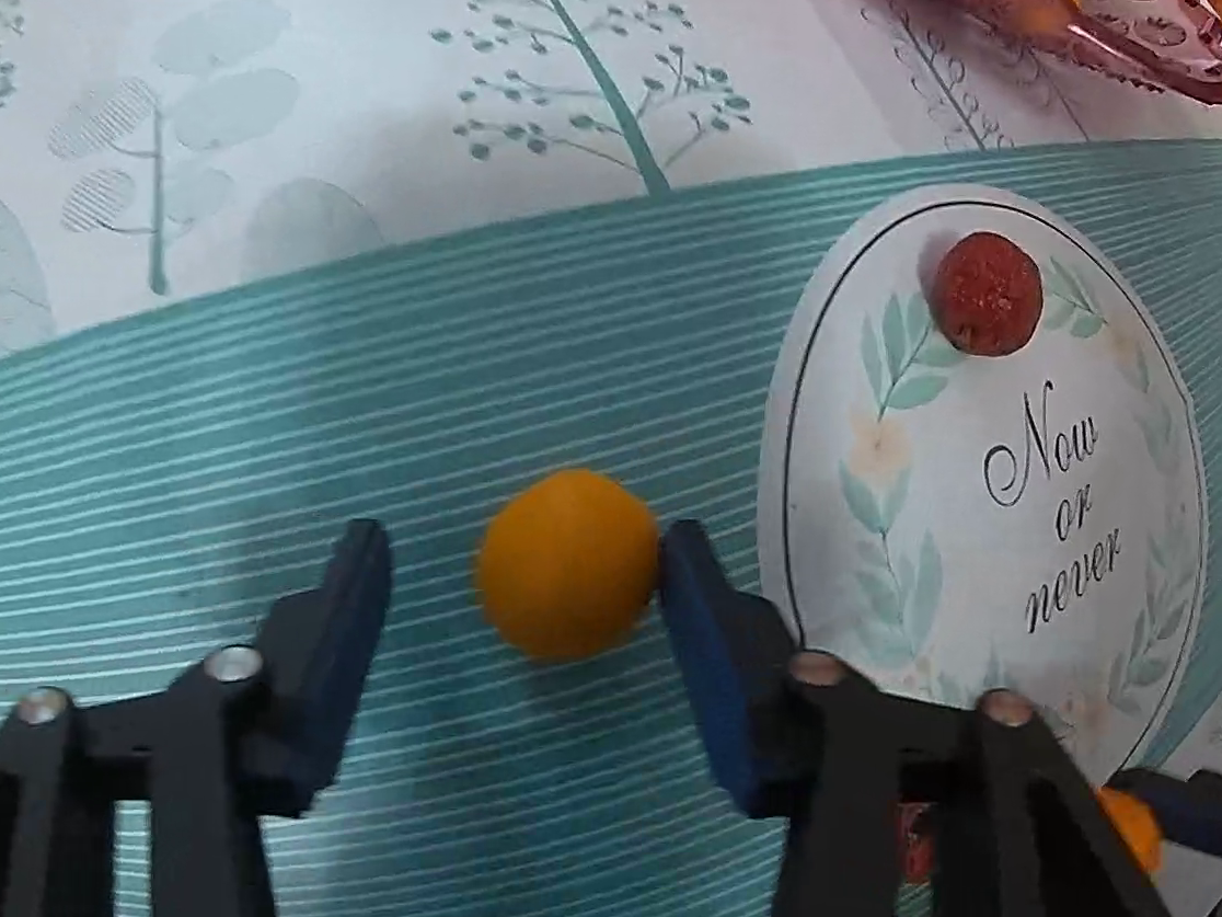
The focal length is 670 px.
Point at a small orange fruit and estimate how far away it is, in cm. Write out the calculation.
Location: (571, 552)
Opposite edges: (510, 642), (625, 490)
Size in pixels = sqrt((625 - 510)^2 + (642 - 490)^2) = 191 px
Physical size: about 3.4 cm
Depth = focal length * physical size / size in pixels = 670 * 3.4 / 191 = 11.9 cm
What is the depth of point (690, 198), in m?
0.17
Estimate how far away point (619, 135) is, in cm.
17.0
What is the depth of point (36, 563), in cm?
12.7
